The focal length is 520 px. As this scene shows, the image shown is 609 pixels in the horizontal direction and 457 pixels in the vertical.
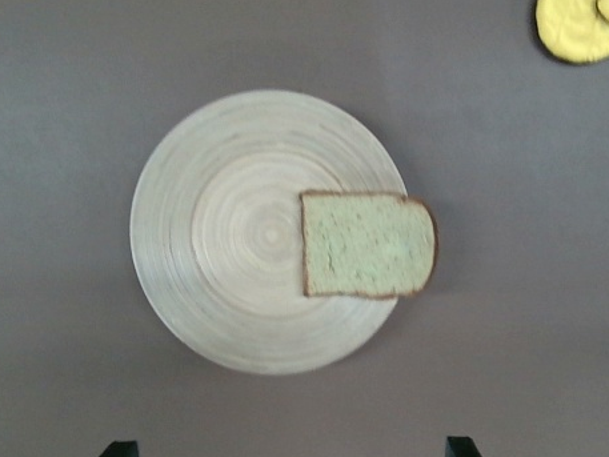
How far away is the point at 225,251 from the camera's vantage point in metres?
0.583

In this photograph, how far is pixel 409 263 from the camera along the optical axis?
0.516 meters

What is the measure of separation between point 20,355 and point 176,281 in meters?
0.225

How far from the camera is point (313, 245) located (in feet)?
1.814

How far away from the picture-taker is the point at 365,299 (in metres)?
0.555

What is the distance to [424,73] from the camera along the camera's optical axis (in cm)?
56.0

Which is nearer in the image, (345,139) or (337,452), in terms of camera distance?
(345,139)

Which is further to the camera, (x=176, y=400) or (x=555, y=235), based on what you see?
(x=176, y=400)

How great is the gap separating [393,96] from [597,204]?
25.2cm

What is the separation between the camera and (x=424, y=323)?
1.918 ft

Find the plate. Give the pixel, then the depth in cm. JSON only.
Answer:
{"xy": [219, 235], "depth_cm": 58.2}

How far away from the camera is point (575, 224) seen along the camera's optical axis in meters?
0.554

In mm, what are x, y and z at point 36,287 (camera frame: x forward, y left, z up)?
(616, 315, -70)

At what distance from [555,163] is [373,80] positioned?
0.217 m

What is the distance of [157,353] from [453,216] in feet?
1.246

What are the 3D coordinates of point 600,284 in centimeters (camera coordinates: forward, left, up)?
(55.7, -33.0, -6.2)

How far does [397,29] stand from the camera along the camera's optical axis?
0.558 meters
